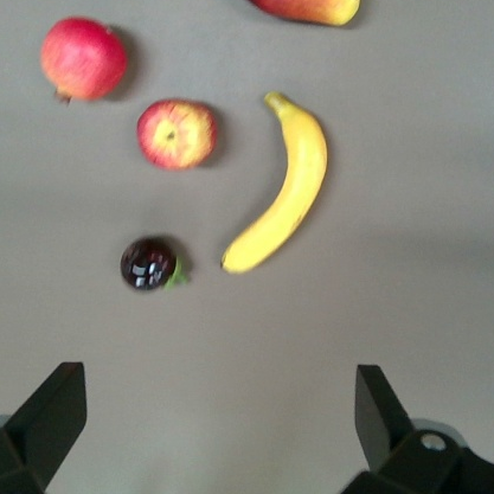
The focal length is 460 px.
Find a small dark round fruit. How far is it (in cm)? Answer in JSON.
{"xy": [147, 263], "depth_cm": 48.4}
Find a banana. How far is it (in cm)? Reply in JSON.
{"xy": [282, 193], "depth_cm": 45.3}
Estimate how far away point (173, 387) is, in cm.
57.4
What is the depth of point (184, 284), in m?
0.54
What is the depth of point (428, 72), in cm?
43.2
